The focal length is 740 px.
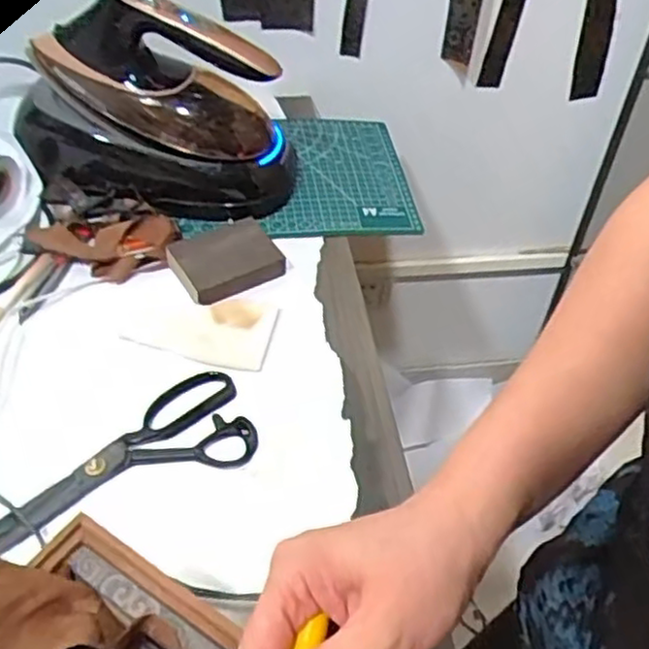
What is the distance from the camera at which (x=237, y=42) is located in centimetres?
82.5

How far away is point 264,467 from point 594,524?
11.74 inches

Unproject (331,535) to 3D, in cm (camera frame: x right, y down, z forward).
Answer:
(0.3, 9.1, 31.9)

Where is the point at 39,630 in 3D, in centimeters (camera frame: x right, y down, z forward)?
(-14.7, 15.7, 38.8)

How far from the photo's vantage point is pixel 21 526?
0.579 meters

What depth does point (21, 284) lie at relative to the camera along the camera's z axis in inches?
30.78

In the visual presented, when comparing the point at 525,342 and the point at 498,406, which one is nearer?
the point at 498,406

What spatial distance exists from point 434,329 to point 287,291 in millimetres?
895

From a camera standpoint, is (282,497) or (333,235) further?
(333,235)

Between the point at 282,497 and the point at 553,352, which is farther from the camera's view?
the point at 282,497

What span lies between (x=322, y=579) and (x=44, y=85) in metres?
0.695

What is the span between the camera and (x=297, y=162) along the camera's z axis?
0.985 m

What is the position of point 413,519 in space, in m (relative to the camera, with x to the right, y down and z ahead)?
(0.038, 0.084, 0.320)

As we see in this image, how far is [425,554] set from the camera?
0.308 metres

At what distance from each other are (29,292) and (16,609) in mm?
469

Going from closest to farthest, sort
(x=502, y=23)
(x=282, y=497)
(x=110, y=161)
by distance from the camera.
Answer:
(x=282, y=497) → (x=110, y=161) → (x=502, y=23)

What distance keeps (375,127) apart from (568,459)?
84.7cm

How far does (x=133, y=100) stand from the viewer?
831mm

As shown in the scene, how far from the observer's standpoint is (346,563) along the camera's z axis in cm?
30.8

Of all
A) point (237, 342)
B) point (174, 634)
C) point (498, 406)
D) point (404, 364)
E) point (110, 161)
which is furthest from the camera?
point (404, 364)

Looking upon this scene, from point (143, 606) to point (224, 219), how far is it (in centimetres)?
57.1

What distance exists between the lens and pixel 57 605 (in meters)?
0.404

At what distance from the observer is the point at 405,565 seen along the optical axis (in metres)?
0.306
